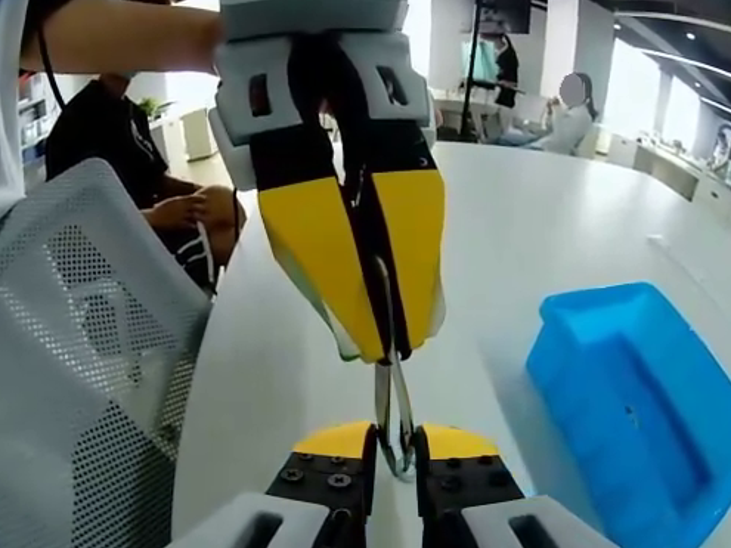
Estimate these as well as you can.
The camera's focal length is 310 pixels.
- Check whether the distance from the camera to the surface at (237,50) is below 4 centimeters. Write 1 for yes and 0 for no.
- 0
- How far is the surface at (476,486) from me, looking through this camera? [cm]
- The surface at (476,486) has a depth from the camera of 6 centimeters.
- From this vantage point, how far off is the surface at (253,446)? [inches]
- The distance from the camera to the surface at (253,446) is 6 inches.
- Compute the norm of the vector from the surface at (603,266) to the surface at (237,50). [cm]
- A string stretched from the surface at (603,266) to the surface at (237,50) would measure 37 centimeters.
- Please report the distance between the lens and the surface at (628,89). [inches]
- Relative to the camera, the surface at (628,89) sits at a depth of 108 inches.
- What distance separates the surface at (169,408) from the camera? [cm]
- The surface at (169,408) is at a depth of 18 centimeters.
